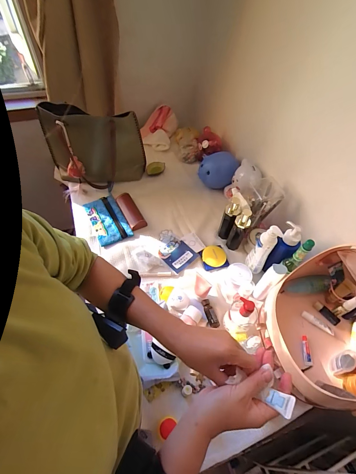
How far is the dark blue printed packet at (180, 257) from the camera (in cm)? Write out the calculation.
Edges: (166, 243), (188, 266)
Actual size ~ 10.3 cm
Apparent size = sqrt((188 - 166)**2 + (266 - 243)**2) = 32 px
Focal length ~ 260 px
Depth = focal length * actual size / apparent size = 260 * 10.3 / 32 = 83.7 cm
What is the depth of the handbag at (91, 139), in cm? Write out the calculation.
Edges: (47, 145), (143, 145)
Actual size ~ 34.1 cm
Apparent size = 143 - 47 = 96 px
Depth = focal length * actual size / apparent size = 260 * 34.1 / 96 = 92.4 cm
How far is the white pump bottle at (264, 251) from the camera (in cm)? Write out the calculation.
Edges: (277, 226), (250, 269)
Actual size ~ 15.0 cm
Apparent size = sqrt((277 - 250)**2 + (269 - 226)**2) = 51 px
Depth = focal length * actual size / apparent size = 260 * 15.0 / 51 = 76.5 cm
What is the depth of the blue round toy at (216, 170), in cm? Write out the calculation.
Edges: (198, 166), (239, 166)
Actual size ~ 16.0 cm
Apparent size = 239 - 198 = 41 px
Depth = focal length * actual size / apparent size = 260 * 16.0 / 41 = 101.5 cm
